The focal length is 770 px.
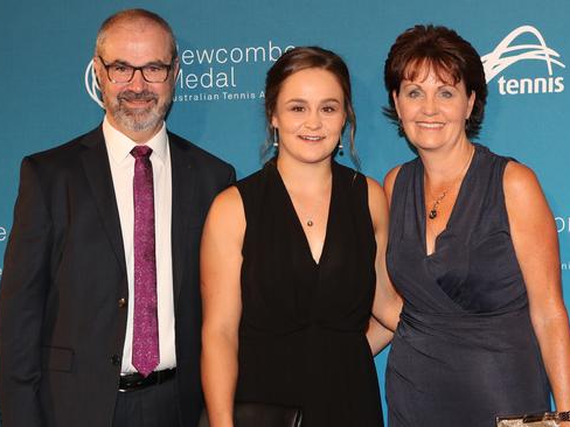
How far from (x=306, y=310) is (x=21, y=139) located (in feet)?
5.52

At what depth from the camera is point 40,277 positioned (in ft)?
7.81

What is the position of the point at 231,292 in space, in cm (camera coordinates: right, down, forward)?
(-17, 25, 244)

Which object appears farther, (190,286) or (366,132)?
(366,132)

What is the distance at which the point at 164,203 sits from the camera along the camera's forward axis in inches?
101

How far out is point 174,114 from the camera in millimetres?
3285

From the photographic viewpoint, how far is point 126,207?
250 cm

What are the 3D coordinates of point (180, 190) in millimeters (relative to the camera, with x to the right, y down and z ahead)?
(-348, -76, 2580)

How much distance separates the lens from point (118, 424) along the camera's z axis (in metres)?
2.45

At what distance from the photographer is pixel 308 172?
2.55 metres

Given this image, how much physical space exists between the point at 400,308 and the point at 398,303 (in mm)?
17

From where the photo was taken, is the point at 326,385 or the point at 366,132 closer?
the point at 326,385

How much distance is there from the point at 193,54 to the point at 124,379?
1.43 metres

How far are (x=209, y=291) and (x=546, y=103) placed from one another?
1.46m

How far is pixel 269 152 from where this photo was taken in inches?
125

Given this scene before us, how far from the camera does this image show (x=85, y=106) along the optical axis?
335 centimetres

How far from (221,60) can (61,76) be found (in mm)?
724

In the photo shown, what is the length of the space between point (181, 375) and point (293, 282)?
1.62ft

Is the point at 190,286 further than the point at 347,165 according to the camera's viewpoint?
No

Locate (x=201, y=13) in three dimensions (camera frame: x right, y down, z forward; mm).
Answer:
(-346, -831, 3209)

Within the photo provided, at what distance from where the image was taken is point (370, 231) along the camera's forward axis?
2.56 m
